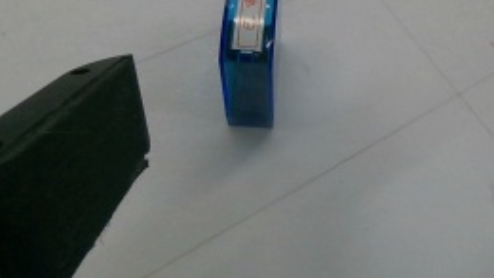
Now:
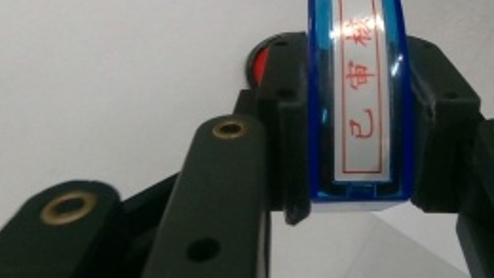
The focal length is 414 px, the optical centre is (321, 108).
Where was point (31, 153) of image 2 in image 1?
out of view
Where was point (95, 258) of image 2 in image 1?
on the gripper
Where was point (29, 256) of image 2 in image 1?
on the gripper
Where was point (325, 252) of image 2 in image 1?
out of view
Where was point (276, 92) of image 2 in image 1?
on the gripper
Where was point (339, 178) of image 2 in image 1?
moved
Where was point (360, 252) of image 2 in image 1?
out of view
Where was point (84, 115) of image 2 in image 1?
out of view
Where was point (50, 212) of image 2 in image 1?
on the gripper
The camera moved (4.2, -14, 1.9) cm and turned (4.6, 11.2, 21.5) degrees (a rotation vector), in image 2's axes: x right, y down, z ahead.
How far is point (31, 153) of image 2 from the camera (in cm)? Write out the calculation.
Same point in image 1: out of view, so can't triangulate
Estimated depth ≈ 25.4 cm
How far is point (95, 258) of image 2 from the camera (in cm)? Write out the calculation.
Same point in image 1: it moves with the camera, so can't triangulate
Estimated depth ≈ 5.6 cm
